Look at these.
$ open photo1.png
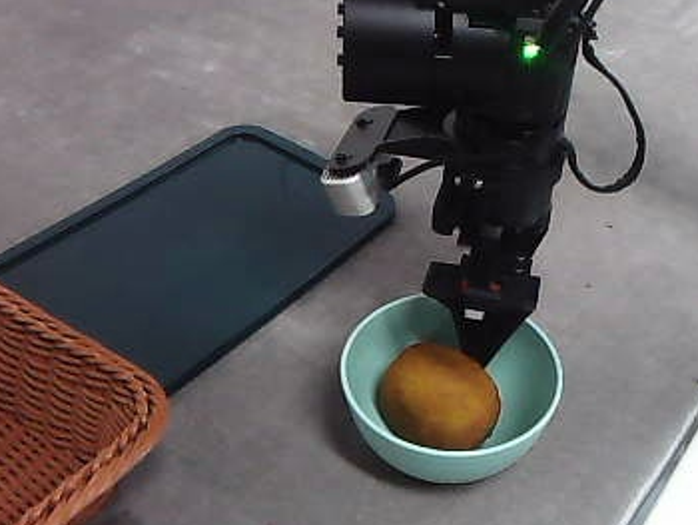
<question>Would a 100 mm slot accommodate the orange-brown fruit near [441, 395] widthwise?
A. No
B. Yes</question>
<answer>B. Yes</answer>
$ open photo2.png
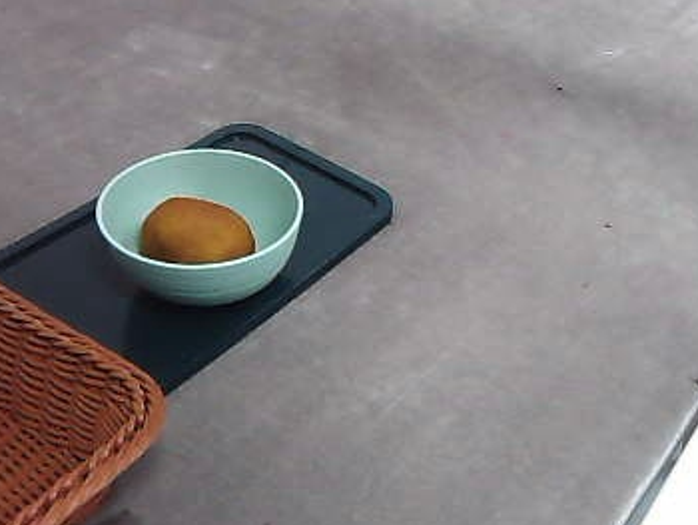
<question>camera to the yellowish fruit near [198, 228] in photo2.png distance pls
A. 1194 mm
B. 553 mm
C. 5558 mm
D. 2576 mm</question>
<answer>B. 553 mm</answer>
